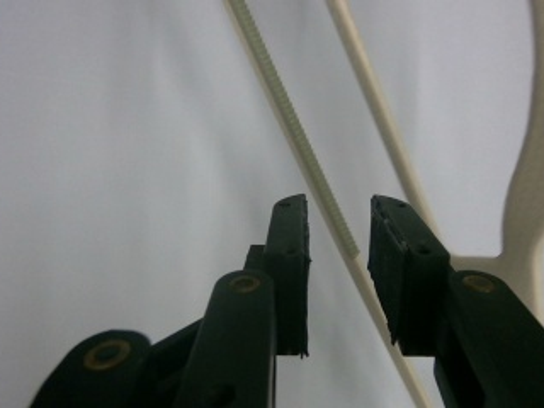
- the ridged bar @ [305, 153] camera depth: 21 cm
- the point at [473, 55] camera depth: 23 cm
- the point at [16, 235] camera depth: 18 cm
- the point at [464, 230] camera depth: 23 cm
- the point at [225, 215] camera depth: 20 cm
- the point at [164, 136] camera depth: 19 cm
